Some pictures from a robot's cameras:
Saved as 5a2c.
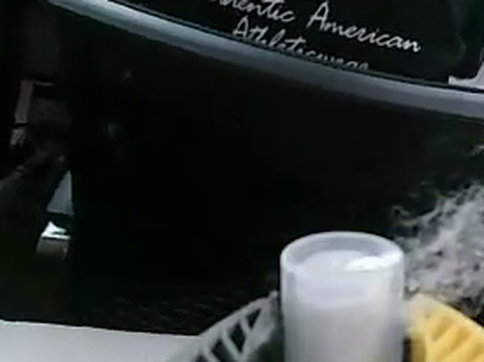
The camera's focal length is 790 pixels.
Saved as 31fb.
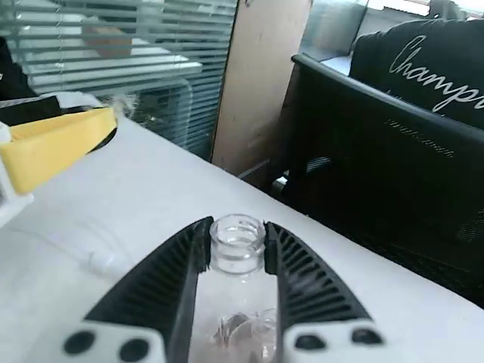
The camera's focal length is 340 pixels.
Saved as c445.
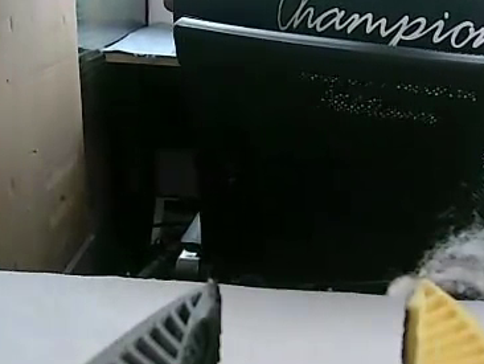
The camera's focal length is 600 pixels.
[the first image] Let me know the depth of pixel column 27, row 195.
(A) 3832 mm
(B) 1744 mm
(B) 1744 mm
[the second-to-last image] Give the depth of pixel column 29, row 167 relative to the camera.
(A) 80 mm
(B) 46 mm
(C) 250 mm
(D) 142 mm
(D) 142 mm
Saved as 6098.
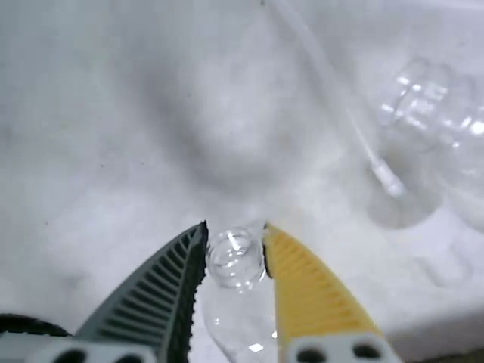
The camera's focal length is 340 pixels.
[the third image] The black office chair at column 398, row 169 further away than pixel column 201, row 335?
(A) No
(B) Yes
(B) Yes
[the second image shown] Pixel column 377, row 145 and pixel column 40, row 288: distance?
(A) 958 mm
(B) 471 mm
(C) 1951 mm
(B) 471 mm
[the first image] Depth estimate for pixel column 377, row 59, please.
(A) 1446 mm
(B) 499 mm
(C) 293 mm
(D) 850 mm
(D) 850 mm
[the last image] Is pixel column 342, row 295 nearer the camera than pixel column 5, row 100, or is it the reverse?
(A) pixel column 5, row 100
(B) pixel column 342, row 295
(B) pixel column 342, row 295
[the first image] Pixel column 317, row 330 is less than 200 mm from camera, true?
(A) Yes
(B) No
(A) Yes
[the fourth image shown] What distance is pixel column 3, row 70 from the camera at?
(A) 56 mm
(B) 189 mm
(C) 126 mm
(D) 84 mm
(C) 126 mm
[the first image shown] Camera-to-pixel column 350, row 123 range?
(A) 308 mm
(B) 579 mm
(B) 579 mm
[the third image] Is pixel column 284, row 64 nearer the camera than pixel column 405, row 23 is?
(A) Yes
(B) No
(A) Yes
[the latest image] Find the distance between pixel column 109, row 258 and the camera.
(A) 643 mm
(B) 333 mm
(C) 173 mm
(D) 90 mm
(C) 173 mm
